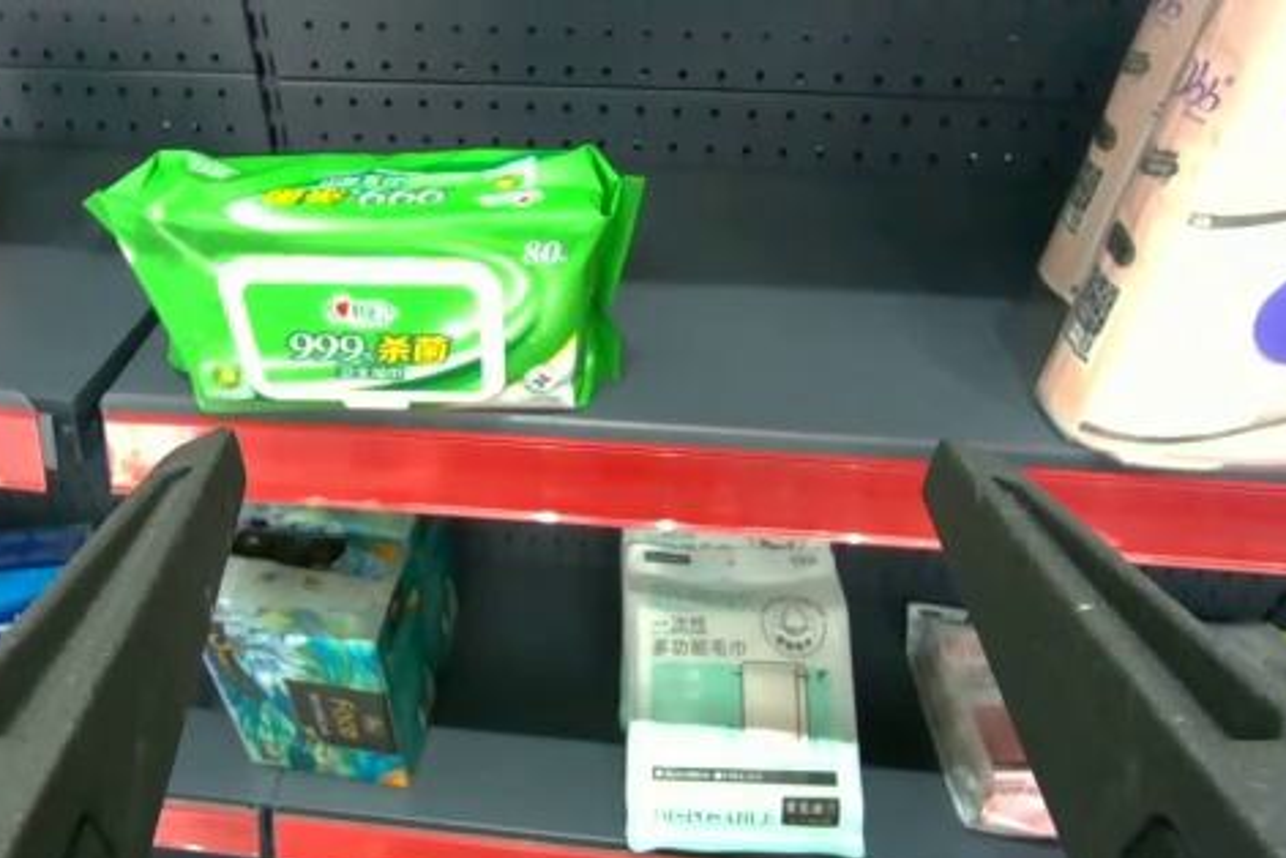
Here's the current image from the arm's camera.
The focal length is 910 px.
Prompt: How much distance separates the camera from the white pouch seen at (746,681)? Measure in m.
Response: Roughly 0.678 m.

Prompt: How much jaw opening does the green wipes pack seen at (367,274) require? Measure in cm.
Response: Approximately 10.6 cm.

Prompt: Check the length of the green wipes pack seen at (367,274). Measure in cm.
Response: Roughly 19.5 cm at its longest.

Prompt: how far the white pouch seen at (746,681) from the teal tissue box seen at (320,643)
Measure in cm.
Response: ~31.8 cm

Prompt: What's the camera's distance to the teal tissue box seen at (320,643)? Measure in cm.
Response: 56.8 cm from the camera.

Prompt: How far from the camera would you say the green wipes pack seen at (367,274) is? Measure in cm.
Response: Somewhere near 34.7 cm.

